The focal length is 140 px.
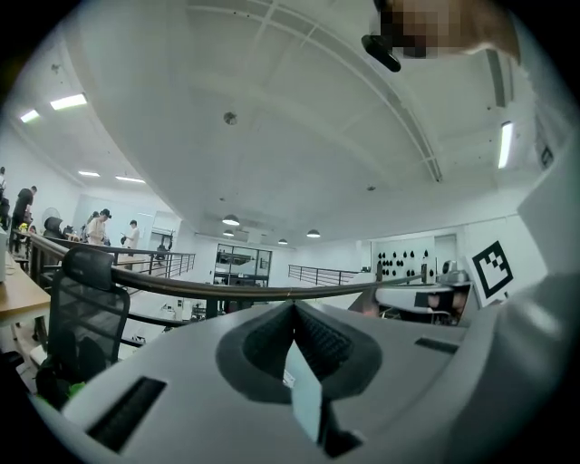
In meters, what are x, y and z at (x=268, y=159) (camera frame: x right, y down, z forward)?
(-0.497, -1.661, 2.837)

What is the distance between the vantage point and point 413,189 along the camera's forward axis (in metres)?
2.99

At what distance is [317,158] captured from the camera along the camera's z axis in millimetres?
2763

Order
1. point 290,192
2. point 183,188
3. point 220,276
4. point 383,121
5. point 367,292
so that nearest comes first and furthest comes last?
1. point 367,292
2. point 383,121
3. point 183,188
4. point 290,192
5. point 220,276

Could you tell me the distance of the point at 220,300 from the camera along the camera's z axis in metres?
0.62

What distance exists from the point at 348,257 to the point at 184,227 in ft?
21.19

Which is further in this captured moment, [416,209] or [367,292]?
[416,209]

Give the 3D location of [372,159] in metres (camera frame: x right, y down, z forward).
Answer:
(1.835, -1.649, 2.568)

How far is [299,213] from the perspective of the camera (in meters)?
5.23

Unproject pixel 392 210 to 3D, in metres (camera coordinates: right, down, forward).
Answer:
(3.071, -0.661, 3.528)

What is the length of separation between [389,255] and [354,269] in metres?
1.85

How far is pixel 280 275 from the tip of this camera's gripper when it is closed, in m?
7.99

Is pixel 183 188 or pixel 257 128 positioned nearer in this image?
pixel 257 128

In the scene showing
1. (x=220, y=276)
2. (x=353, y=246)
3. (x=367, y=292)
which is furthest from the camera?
(x=220, y=276)

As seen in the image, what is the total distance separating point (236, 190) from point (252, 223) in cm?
248.0

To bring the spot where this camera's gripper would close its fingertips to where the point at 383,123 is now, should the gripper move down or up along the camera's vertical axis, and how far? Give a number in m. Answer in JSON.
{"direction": "up", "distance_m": 1.976}

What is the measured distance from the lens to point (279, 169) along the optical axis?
3.13 m

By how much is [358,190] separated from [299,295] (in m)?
3.81

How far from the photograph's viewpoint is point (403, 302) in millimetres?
133

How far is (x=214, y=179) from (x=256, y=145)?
1.67 meters

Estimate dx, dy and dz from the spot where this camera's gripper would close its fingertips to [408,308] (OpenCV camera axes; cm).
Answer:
(14.0, 4.2, 1.7)

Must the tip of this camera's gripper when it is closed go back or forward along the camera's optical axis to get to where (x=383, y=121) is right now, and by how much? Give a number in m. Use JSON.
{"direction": "forward", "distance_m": 1.594}

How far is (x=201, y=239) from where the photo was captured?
6.08m

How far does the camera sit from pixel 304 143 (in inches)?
95.62

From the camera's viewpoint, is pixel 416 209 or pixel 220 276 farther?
pixel 220 276

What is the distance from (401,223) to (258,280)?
7105mm

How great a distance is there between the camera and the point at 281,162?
9.629ft
